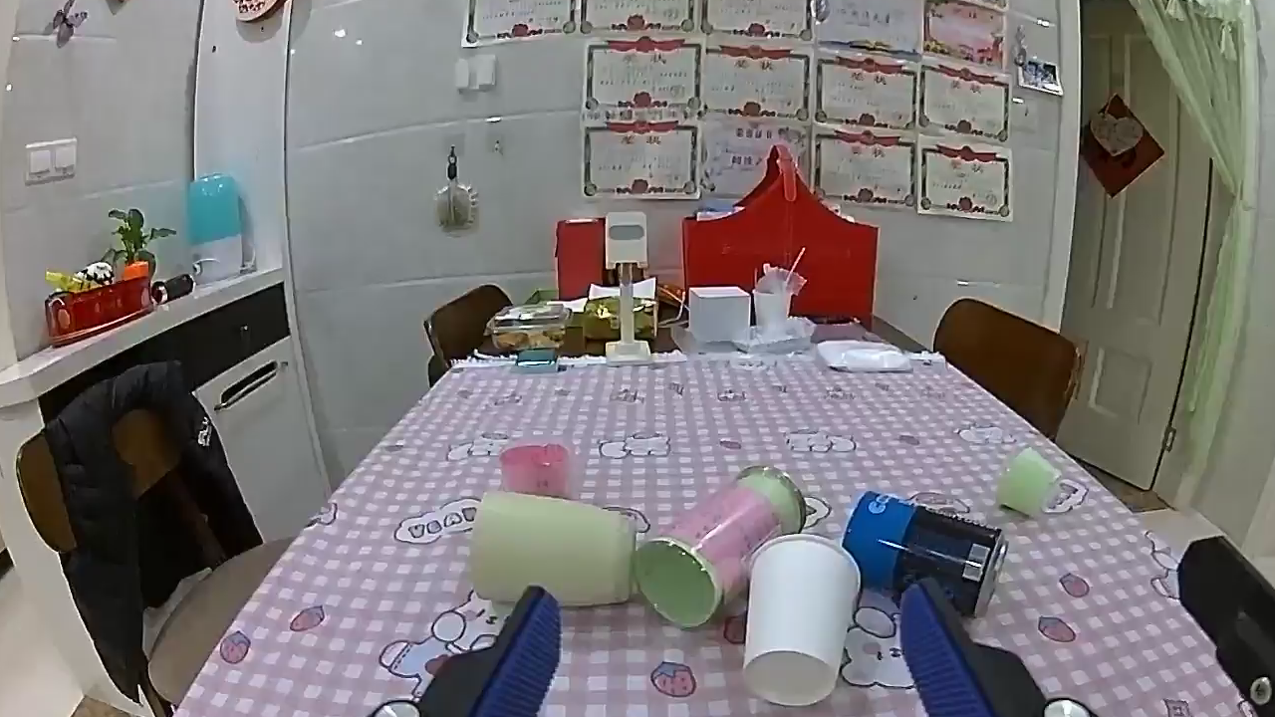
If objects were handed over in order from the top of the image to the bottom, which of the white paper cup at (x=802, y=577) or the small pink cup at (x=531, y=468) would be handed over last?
the white paper cup
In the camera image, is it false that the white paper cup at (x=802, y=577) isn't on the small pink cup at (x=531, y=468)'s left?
no
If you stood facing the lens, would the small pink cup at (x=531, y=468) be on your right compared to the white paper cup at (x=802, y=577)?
yes
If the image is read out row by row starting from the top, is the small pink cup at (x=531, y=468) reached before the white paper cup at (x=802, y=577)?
yes
